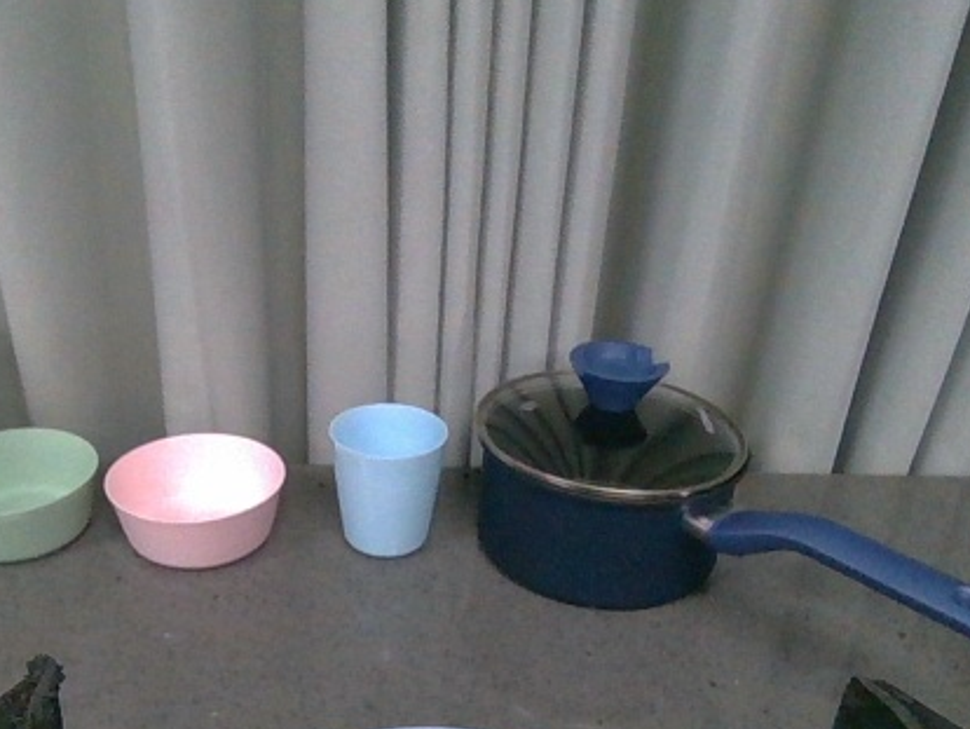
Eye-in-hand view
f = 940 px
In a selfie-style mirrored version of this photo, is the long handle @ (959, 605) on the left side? yes
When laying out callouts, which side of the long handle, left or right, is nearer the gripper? left
